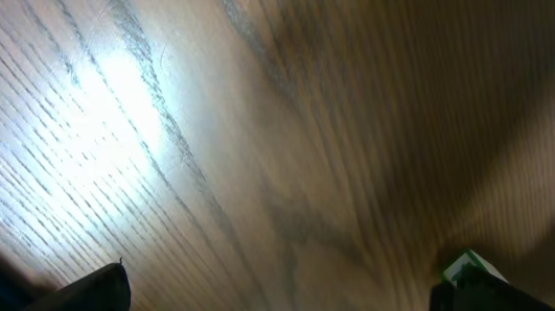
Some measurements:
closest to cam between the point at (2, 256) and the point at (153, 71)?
the point at (153, 71)
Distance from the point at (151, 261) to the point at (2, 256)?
8.5cm
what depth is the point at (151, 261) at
21.9cm
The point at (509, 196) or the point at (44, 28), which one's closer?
the point at (44, 28)
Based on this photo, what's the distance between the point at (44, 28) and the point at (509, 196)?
28.7cm
